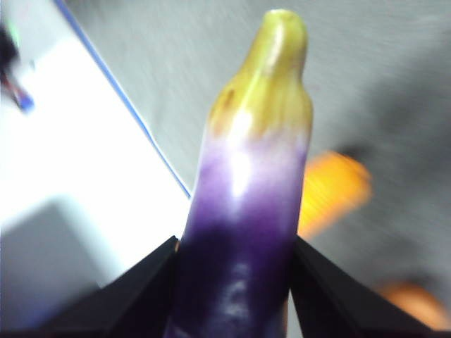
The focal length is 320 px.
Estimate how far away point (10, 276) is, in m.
0.34
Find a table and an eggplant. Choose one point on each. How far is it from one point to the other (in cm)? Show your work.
Table: pixel (395, 77), depth ~ 25.8 cm
Eggplant: pixel (246, 211), depth ~ 9.2 cm
Difference across the image ~ 15.4 cm
Depth difference = 25.8 - 9.2 = 16.6 cm
Straight-line distance = sqrt(difference across the image**2 + depth difference**2) = sqrt(15.4**2 + 16.6**2) = 22.6 cm
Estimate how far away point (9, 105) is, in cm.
32.0
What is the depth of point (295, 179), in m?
0.10
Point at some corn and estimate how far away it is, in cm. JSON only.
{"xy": [334, 190], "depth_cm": 23.6}
